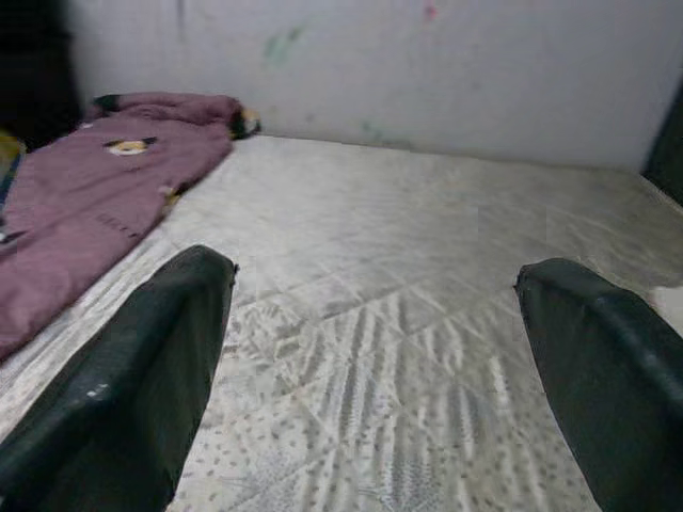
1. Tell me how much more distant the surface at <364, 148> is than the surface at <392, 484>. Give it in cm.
87.5 cm.
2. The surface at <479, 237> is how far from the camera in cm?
90.6 cm.
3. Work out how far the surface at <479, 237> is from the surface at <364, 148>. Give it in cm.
55.3 cm.
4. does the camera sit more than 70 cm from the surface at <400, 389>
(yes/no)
No.
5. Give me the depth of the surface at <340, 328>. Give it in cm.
64.7 cm.
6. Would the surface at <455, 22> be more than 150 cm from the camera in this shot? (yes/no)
No.
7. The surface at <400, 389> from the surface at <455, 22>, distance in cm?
103.2 cm.
